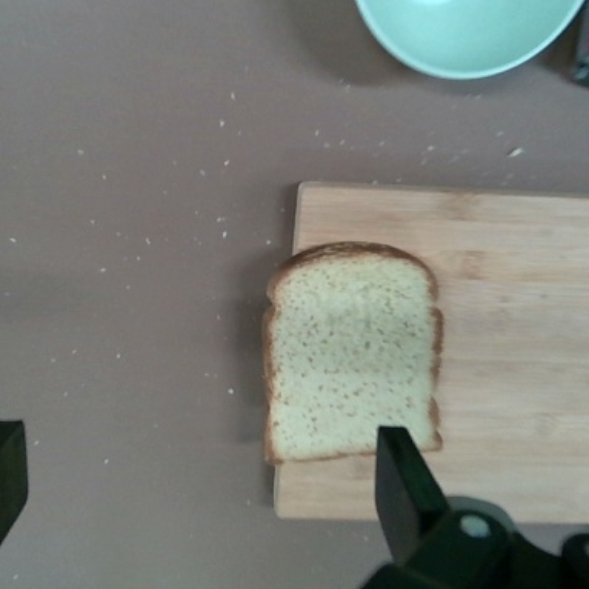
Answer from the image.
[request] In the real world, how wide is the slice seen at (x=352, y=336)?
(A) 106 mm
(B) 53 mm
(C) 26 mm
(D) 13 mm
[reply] A
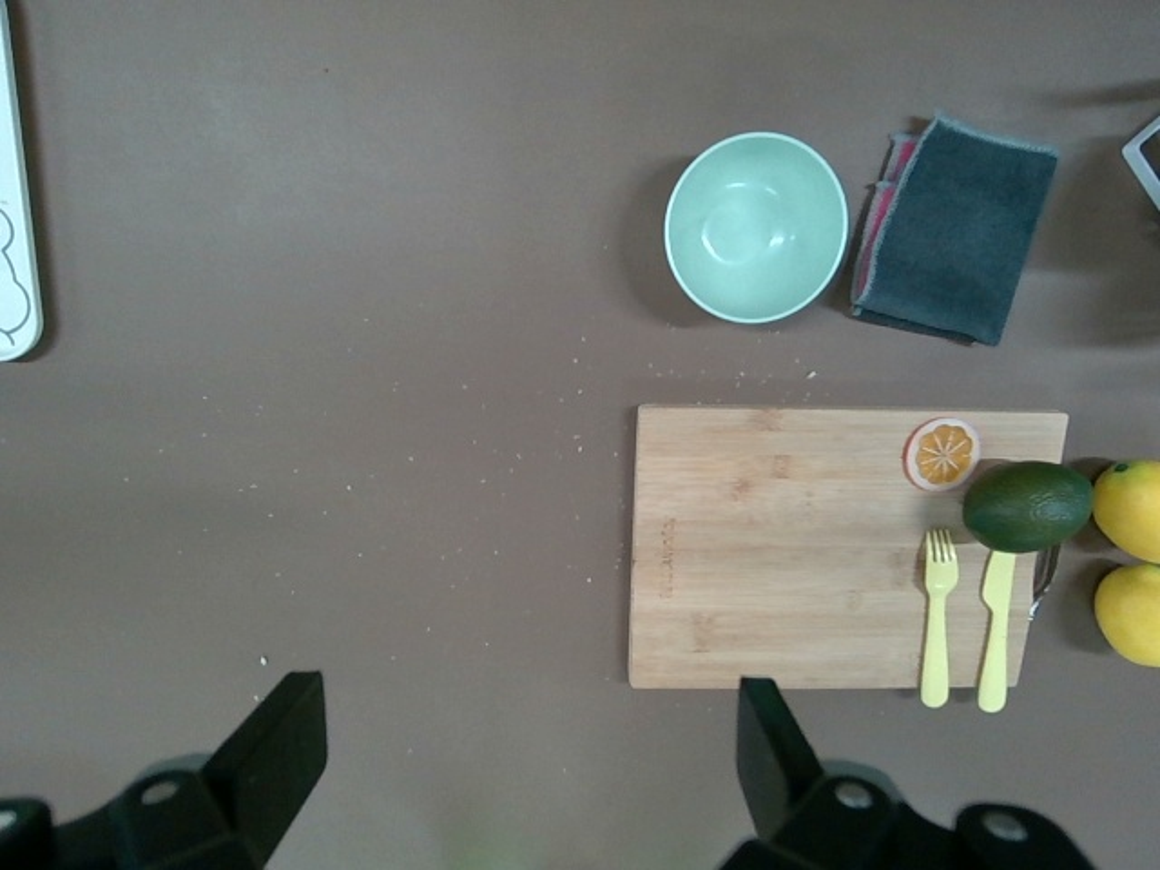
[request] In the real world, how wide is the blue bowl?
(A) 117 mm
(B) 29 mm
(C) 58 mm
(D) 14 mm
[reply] A
